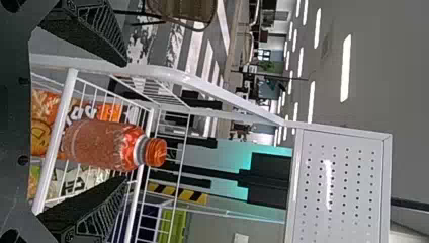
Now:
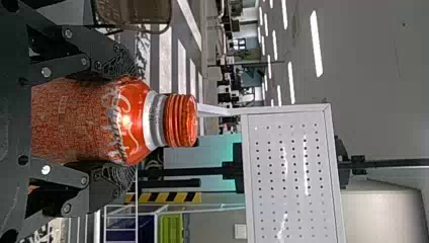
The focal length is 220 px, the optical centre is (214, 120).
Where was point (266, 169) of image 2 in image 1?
[314, 188]
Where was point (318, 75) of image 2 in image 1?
[341, 100]
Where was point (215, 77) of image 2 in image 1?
[235, 83]
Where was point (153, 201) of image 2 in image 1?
[159, 194]
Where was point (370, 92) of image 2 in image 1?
[396, 127]
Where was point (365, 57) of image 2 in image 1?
[397, 91]
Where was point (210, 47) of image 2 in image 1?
[236, 52]
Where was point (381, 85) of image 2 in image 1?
[410, 122]
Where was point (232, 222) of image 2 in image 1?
[233, 230]
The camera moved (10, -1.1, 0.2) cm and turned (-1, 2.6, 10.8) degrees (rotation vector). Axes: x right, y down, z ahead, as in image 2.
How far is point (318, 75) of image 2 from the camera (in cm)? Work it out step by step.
In image 1: (341, 100)
Lens distortion: small
With the camera's turn undone = (341, 100) rotated by (1, -2.6, -10.8) degrees = (322, 75)
Parallax in x = 322 − 318 = 4 px, too small to triangulate
Depth ≈ 416.8 cm
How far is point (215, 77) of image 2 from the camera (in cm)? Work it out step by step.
In image 1: (235, 83)
Lens distortion: small
With the camera's turn undone = (235, 83) rotated by (1, -2.6, -10.8) degrees = (217, 77)
Parallax in x = 217 − 215 = 2 px, too small to triangulate
Depth ≈ 793.5 cm
